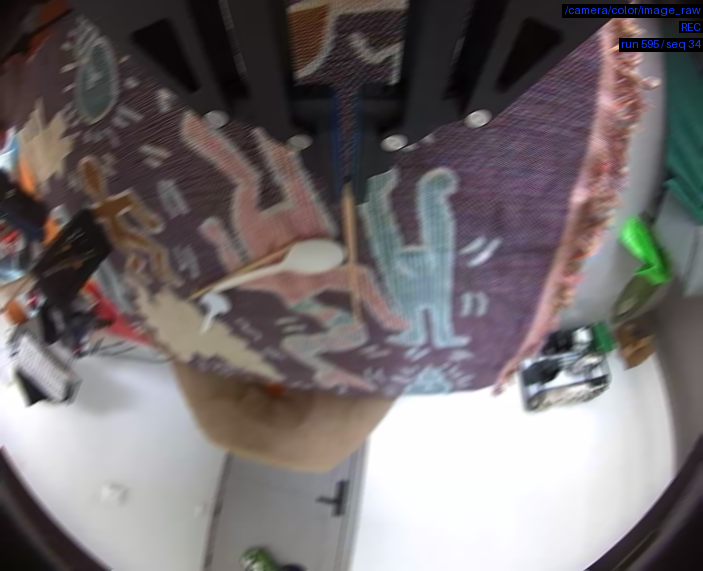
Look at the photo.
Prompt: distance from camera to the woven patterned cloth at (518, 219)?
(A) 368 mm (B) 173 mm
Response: B

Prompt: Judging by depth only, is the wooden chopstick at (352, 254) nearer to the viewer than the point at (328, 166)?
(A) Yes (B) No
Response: B

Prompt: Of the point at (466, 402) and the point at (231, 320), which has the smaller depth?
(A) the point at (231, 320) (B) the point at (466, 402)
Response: A

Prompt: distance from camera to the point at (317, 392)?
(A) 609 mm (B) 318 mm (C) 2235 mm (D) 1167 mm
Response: A

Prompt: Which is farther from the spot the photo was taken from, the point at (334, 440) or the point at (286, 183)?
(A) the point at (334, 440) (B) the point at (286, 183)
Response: A

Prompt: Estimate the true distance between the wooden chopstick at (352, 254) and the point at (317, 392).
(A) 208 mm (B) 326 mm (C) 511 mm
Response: C

